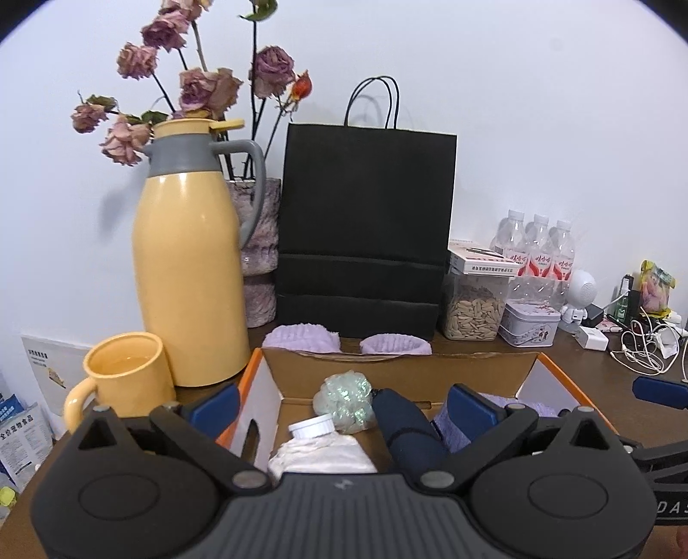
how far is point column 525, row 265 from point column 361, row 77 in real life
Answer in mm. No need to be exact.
460
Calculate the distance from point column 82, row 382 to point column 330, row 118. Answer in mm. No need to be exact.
535
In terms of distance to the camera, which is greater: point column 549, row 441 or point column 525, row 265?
point column 525, row 265
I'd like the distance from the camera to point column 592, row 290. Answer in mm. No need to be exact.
531
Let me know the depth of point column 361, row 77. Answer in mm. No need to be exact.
459
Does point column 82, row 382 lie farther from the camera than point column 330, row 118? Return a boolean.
false
